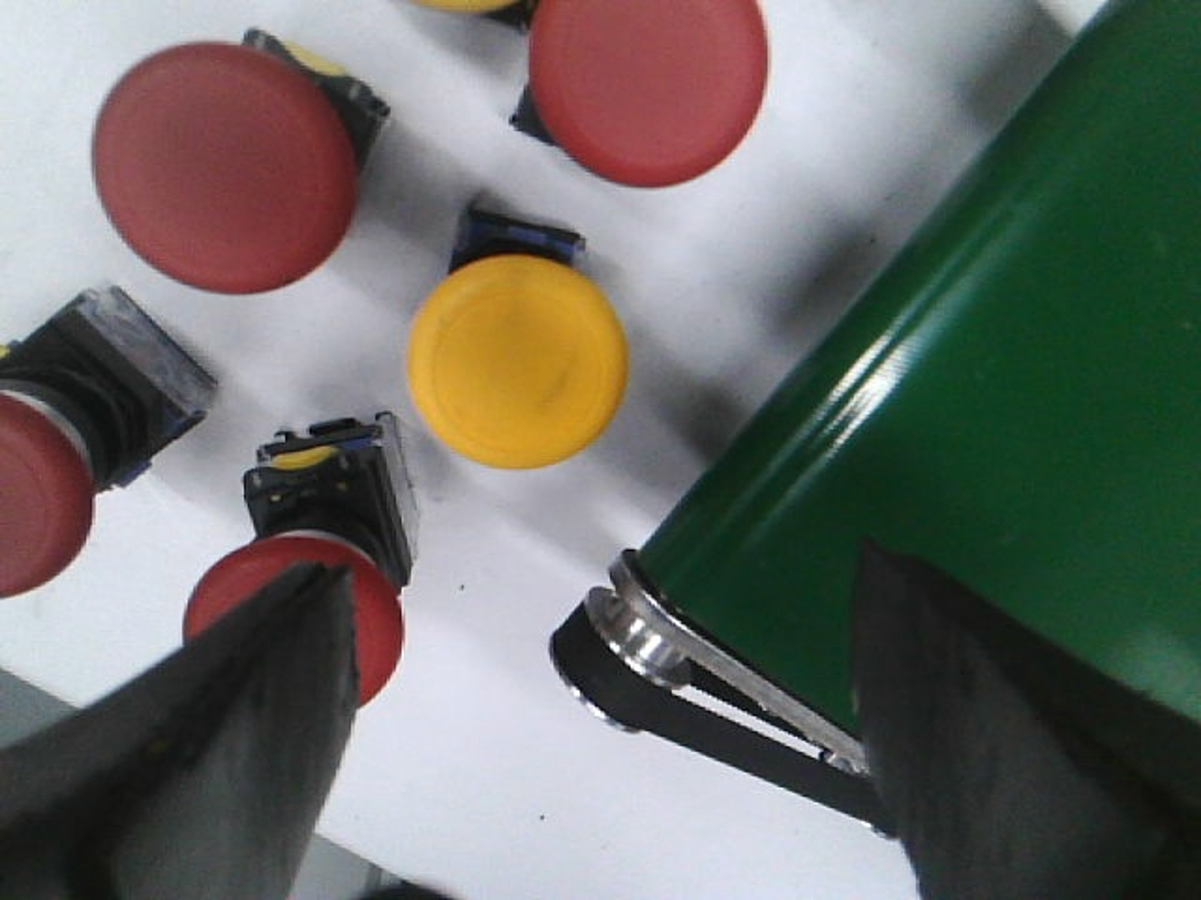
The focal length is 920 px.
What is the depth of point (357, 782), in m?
0.266
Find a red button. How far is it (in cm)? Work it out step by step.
Pixel: (222, 158)
Opposite edges: (225, 45), (225, 291)
Size in pixels = 291 - 45 = 246 px
Real size ≈ 3.7 cm
Depth = focal length * real size / size in pixels = 920 * 3.7 / 246 = 13.8 cm
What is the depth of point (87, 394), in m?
0.178
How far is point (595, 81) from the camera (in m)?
0.144
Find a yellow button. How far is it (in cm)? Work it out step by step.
Pixel: (518, 360)
Opposite edges: (408, 361), (627, 361)
Size in pixels = 627 - 408 = 219 px
Real size ≈ 3.8 cm
Depth = focal length * real size / size in pixels = 920 * 3.8 / 219 = 16.0 cm
